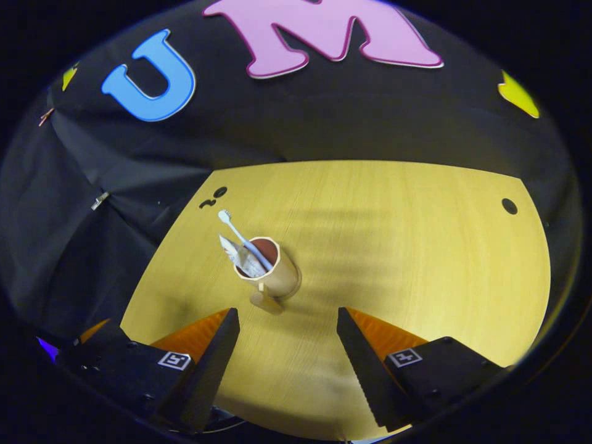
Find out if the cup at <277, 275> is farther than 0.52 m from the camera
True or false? false
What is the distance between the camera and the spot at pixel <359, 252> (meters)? 0.355 m
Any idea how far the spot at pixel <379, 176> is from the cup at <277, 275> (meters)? 0.377 m
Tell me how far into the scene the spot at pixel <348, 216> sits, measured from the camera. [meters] 0.418 m
